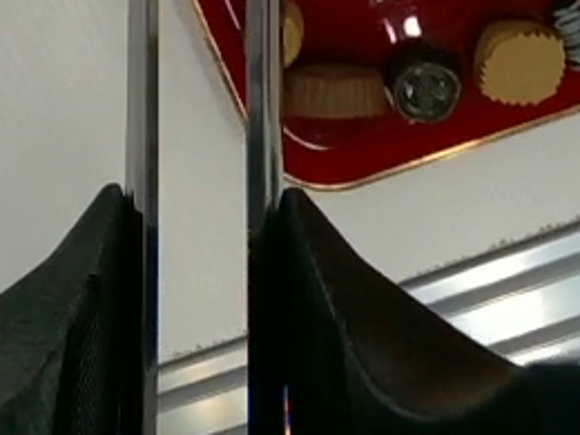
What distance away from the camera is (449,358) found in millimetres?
82

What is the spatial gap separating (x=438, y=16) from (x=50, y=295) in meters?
0.239

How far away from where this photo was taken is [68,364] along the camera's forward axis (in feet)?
0.257

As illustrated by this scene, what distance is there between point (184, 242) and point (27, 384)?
0.289 m

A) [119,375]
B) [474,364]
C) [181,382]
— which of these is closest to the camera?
[474,364]

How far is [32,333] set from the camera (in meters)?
0.086

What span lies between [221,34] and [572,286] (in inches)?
7.17

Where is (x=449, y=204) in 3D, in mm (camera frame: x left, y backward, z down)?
(-62, -351, -6)

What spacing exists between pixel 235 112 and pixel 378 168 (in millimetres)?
57

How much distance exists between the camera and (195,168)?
34.0 cm

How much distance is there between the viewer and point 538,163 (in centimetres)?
34.2

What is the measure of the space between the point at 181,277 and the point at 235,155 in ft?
0.200

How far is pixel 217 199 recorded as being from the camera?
0.347m

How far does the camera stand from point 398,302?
0.098m

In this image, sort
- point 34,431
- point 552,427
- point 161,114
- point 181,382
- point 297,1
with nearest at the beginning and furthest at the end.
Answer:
point 552,427 < point 34,431 < point 297,1 < point 161,114 < point 181,382

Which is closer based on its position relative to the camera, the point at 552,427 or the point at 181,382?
the point at 552,427

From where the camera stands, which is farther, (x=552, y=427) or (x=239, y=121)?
(x=239, y=121)

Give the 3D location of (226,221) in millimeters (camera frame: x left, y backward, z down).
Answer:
(26, -352, 1)

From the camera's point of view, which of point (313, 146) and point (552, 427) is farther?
point (313, 146)

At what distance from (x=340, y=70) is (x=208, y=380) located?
0.528 ft

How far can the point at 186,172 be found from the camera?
0.340m

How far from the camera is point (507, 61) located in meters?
0.298

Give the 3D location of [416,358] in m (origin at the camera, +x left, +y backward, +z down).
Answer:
(-0.011, -0.082, 0.012)
